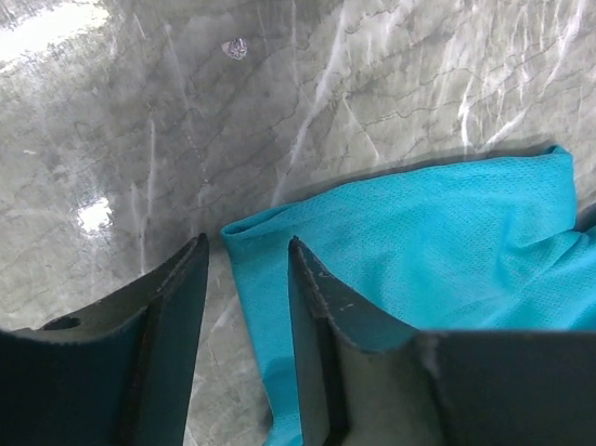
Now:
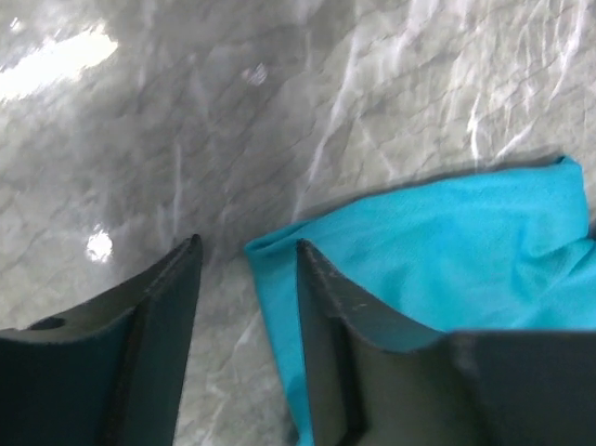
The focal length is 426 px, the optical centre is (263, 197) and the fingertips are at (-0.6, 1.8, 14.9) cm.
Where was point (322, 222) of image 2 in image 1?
[303, 207]
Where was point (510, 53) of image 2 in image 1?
[507, 35]
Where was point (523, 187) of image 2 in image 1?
[512, 177]
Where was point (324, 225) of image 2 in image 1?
[305, 210]
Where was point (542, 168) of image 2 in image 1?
[532, 157]
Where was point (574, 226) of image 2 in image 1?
[562, 218]
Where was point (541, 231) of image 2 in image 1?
[527, 221]
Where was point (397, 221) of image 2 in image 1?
[381, 207]
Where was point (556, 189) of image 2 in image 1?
[545, 180]
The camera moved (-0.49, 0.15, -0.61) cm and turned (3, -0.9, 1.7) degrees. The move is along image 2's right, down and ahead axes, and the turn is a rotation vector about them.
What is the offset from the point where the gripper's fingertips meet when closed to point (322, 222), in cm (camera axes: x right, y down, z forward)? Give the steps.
In image 1: (303, 207)
Lens distortion: small
With the camera's turn undone = (303, 207) rotated by (-3, 0.9, -1.7) degrees = (310, 228)
Disparity in x = 310 − 322 = -12 px
Pixels from centre = 310 − 263 = 47 px
Depth = (focal length × move right − pixels from centre × move ahead) ÷ disparity = (426 × (-0.49) − 47 × (-0.61)) ÷ (-12) = (-208.74 − (-28.67)) ÷ (-12) = -180.07 ÷ (-12) = 15.0 cm
Right of the camera = (x − centre x) × depth ÷ focal length = (322 − 263) × 15.0 ÷ 426 = 2.1 cm
Down from the camera = (y − centre y) × depth ÷ focal length = (222 − 197) × 15.0 ÷ 426 = 0.9 cm
Offset = (right, down, depth) − fingertips = (2.1, 0.9, 15.0) − (-0.6, 1.8, 14.9) = (2.7, -0.9, 0.1) cm
Between the fingers? maybe
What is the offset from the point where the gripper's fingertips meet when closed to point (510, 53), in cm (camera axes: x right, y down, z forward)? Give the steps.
In image 1: (507, 35)
Lens distortion: small
With the camera's turn undone = (507, 35) rotated by (-3, 0.9, -1.7) degrees = (507, 52)
Disparity in x = 507 − 510 = -3 px, too small to triangulate
Depth ≈ 15.3 cm
Right of the camera ≈ 9.0 cm
Down from the camera ≈ -5.3 cm
Offset = (right, down, depth) − fingertips = (9.0, -5.3, 15.3) − (-0.6, 1.8, 14.9) = (9.6, -7.1, 0.4) cm
Between the fingers? no
